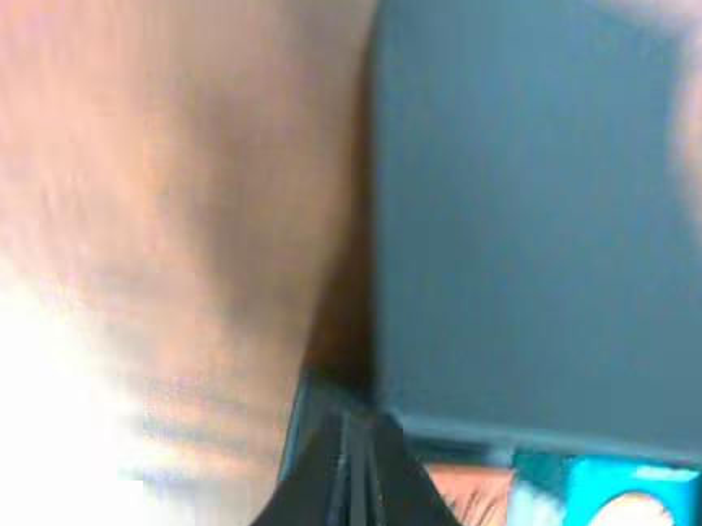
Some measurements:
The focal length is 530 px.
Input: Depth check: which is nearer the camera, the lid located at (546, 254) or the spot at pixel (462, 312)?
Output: The spot at pixel (462, 312).
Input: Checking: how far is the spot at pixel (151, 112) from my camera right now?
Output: 21.0 cm.
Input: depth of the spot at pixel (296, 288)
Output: 23.0 cm.
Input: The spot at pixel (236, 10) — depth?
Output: 22.3 cm.
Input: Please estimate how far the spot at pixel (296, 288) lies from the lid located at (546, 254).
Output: 10.6 cm.
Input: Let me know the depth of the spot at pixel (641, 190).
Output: 26.8 cm.
